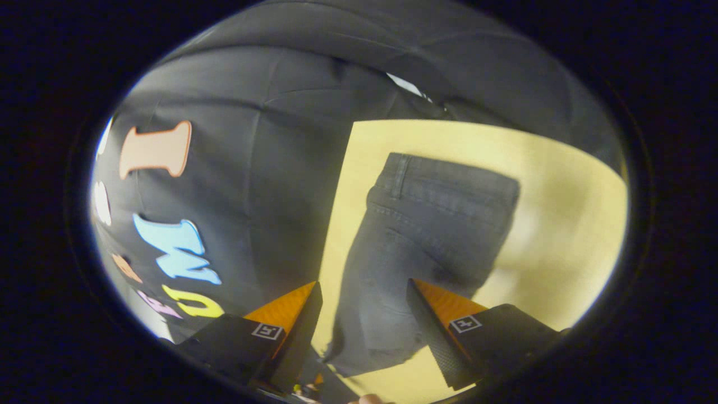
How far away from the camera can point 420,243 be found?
0.655 feet

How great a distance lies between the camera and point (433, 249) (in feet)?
0.596

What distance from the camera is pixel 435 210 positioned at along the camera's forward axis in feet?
0.611

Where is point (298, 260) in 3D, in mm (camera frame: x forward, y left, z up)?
(511, 191, -187)

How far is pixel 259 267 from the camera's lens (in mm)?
465

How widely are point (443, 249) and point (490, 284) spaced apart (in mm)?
70

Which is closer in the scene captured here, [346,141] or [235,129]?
[235,129]

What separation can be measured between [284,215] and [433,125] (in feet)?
1.314

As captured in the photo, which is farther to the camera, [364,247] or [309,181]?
[309,181]

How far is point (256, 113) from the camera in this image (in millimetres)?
294

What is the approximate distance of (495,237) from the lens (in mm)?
127

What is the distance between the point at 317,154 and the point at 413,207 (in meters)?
0.292

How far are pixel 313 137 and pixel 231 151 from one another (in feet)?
0.653

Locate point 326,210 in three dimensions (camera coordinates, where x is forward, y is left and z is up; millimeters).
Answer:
(478, 90, -12)

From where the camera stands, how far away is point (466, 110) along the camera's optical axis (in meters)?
0.403

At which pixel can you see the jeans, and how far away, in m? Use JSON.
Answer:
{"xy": [443, 213], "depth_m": 0.176}

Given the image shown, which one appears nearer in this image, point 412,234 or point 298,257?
point 412,234

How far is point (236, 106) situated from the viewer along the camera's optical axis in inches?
10.02
